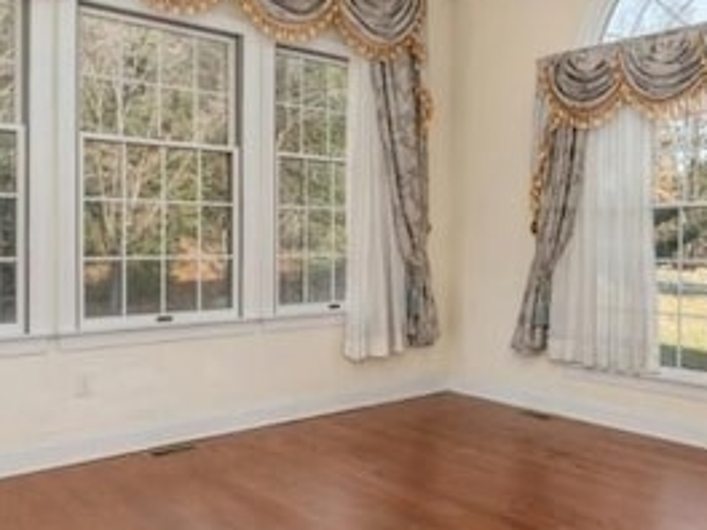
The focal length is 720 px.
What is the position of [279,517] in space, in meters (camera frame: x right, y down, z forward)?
(-0.30, 1.09, 3.31)

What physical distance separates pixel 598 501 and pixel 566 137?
7.92 ft

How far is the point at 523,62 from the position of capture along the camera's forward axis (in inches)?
202

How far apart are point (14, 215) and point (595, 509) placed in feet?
10.5

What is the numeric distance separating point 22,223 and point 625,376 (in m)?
3.62

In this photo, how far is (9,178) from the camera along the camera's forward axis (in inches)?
152

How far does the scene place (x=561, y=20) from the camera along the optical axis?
4857mm

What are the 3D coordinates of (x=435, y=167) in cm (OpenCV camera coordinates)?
(67, -79, 567)

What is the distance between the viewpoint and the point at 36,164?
3893 millimetres

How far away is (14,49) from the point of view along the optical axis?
3873 millimetres

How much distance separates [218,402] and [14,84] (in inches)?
84.6

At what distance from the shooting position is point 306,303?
504 centimetres

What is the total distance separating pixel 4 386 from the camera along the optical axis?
12.8 ft

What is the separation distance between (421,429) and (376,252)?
1.27m

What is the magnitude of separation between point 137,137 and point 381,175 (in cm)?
171

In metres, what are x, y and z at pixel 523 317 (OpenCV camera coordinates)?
(1.23, 0.35, 5.07)

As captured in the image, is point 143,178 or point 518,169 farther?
point 518,169

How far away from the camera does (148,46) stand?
14.0ft

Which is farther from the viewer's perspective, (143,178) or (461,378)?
(461,378)

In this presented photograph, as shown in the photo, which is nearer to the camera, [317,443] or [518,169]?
[317,443]

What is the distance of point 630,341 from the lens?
4.47 metres
